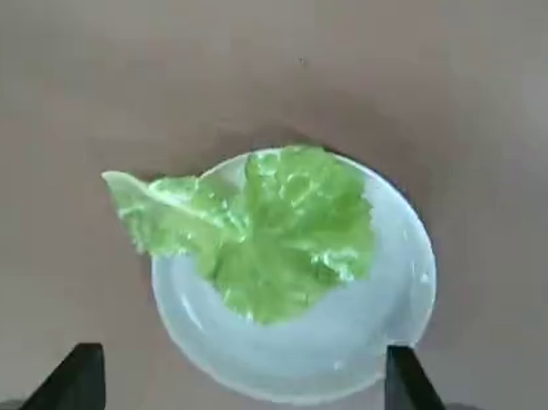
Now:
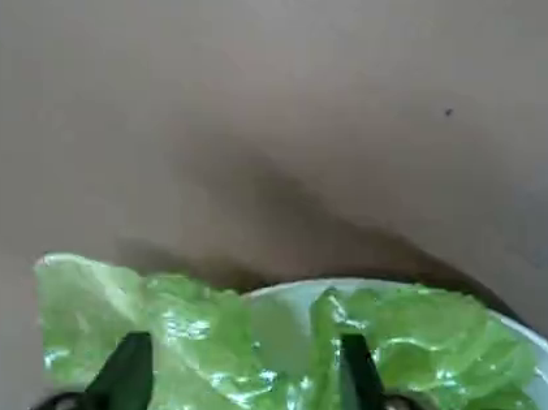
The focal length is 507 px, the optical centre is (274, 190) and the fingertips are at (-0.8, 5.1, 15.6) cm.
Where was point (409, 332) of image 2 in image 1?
[294, 170]
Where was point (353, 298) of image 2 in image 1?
[264, 160]
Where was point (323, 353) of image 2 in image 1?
[256, 194]
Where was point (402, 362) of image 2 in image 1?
[290, 184]
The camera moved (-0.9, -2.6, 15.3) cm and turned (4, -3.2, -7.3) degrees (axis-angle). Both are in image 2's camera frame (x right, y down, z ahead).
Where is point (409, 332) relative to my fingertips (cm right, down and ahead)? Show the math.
In image 1: (294, 170)
Lens distortion: small
Without the rotation = (294, 170) rotated by (-4, 3.2, 7.3) degrees = (323, 210)
Shift in y = 210 − 332 = -122 px
Pixels from centre = 210 − 190 = 20 px
Depth = (focal length × move down − pixels from centre × move ahead) / shift = (507 × (-2.6) − 20 × 15.3) / (-122) = (-1318.2 − 306) / (-122) = -1624.2 / (-122) = 13.3 cm
Right of the camera = (x − centre x) × depth / focal length = (409 − 274) × 13.3 / 507 = 3.5 cm
Down from the camera = (y − centre y) × depth / focal length = (332 − 190) × 13.3 / 507 = 3.7 cm
Offset = (right, down, depth) − fingertips = (3.5, 3.7, 13.3) − (-0.8, 5.1, 15.6) = (4.3, -1.4, -2.3) cm
Would the fingertips close on that exact spot? maybe
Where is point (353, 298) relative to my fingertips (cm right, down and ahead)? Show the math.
In image 1: (264, 160)
Lens distortion: small
Without the rotation = (264, 160) rotated by (-4, 3.2, 7.3) degrees = (294, 196)
Shift in y = 196 − 298 = -102 px
Pixels from centre = 196 − 190 = 6 px
Depth = (focal length × move down − pixels from centre × move ahead) / shift = (507 × (-2.6) − 6 × 15.3) / (-102) = (-1318.2 − 91.8) / (-102) = -1410 / (-102) = 13.8 cm
Right of the camera = (x − centre x) × depth / focal length = (353 − 274) × 13.8 / 507 = 2.2 cm
Down from the camera = (y − centre y) × depth / focal length = (298 − 190) × 13.8 / 507 = 2.9 cm
Offset = (right, down, depth) − fingertips = (2.2, 2.9, 13.8) − (-0.8, 5.1, 15.6) = (3.0, -2.2, -1.8) cm
Would the fingertips close on that exact spot? no
